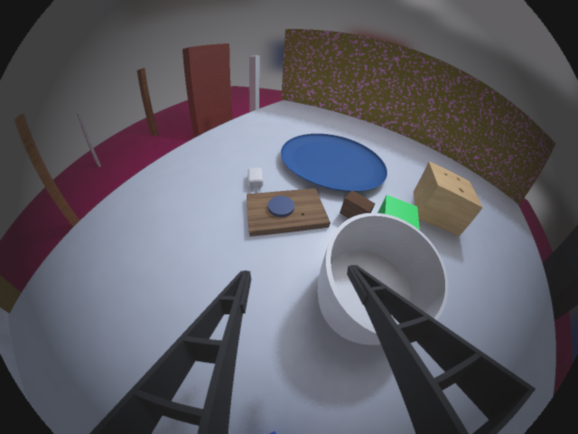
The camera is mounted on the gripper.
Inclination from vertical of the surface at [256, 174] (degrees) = 88
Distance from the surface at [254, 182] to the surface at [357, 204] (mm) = 167
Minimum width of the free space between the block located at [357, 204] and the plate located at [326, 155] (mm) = 18
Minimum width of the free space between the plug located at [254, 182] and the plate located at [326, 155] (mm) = 45
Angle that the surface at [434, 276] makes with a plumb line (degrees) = 1
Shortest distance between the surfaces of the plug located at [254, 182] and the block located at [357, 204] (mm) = 130
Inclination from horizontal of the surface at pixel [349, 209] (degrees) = 90
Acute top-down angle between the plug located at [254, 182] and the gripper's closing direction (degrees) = 84
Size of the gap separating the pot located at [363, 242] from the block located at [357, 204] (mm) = 41
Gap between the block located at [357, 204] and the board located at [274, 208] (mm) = 25
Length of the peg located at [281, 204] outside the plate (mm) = 6
